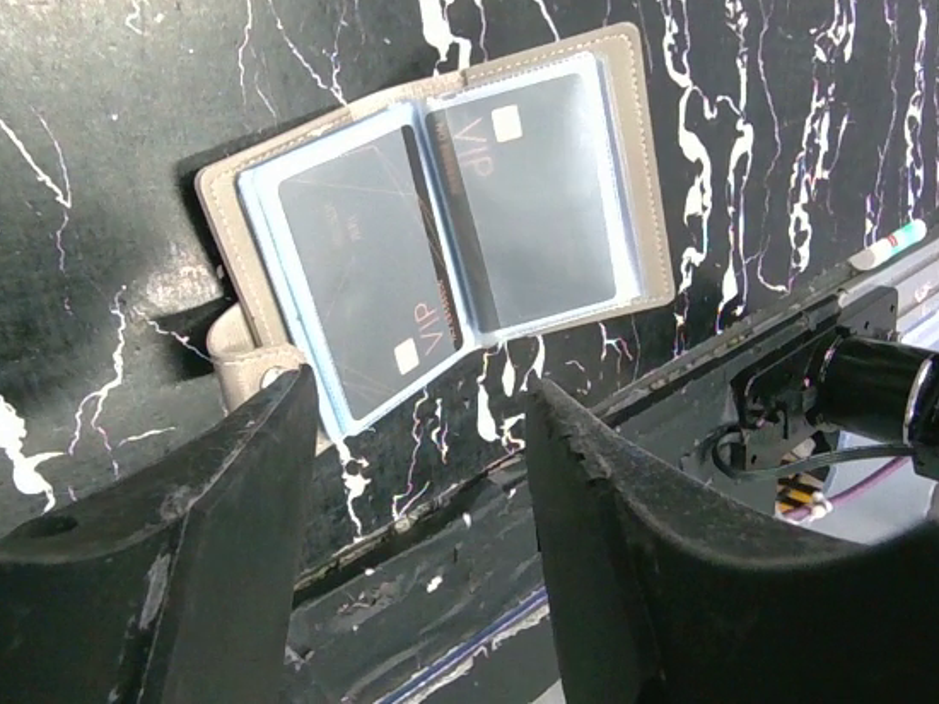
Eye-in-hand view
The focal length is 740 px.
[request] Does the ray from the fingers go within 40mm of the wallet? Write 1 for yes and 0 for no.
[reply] 0
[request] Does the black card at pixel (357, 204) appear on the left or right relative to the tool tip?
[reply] left
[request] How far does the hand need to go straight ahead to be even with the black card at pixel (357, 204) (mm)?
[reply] 88mm
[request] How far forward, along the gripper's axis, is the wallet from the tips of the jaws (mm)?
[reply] 100mm
